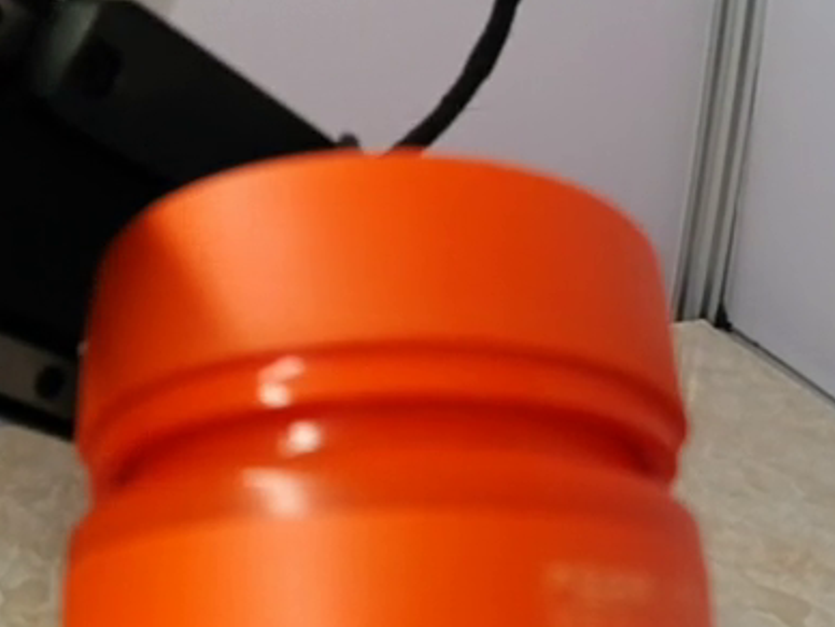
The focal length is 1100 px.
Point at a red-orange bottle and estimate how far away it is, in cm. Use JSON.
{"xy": [386, 608], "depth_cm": 6.1}
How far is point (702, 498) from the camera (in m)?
0.660
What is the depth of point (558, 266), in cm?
7.5
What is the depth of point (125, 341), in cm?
7.7
